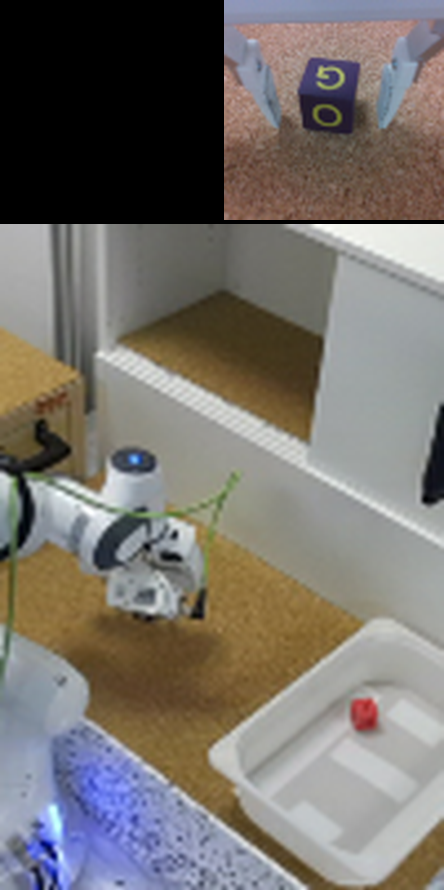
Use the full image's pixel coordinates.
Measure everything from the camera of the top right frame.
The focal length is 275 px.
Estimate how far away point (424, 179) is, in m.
0.17
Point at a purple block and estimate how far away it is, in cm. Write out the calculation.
Position in the image: (329, 95)
Endpoints: (323, 128), (332, 60)
Apparent size = √((332 − 323)² + (128 − 60)²) = 69 px
Actual size ≈ 4.4 cm
Distance = focal length × actual size / apparent size = 275 × 4.4 / 69 = 17.5 cm
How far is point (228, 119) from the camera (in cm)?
19.5
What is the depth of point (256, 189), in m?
0.16
